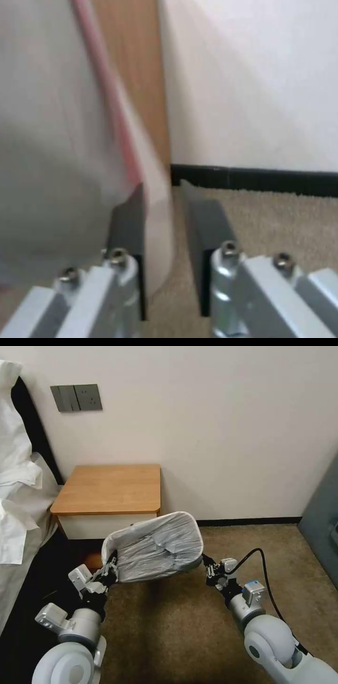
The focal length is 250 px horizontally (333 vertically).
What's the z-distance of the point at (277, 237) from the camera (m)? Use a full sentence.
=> The camera is separated from the point at (277, 237) by 0.587 meters.
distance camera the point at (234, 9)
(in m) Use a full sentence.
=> Looking through the camera, the point at (234, 9) is about 0.537 meters away.
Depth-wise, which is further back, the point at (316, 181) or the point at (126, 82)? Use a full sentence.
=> Of the point at (316, 181) and the point at (126, 82), the camera is farther from the point at (316, 181).
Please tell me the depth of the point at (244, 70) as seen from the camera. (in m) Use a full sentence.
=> From the viewpoint of this photo, the point at (244, 70) is 0.585 meters away.
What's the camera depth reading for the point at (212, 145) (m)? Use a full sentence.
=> The z-distance from the camera to the point at (212, 145) is 0.683 meters.
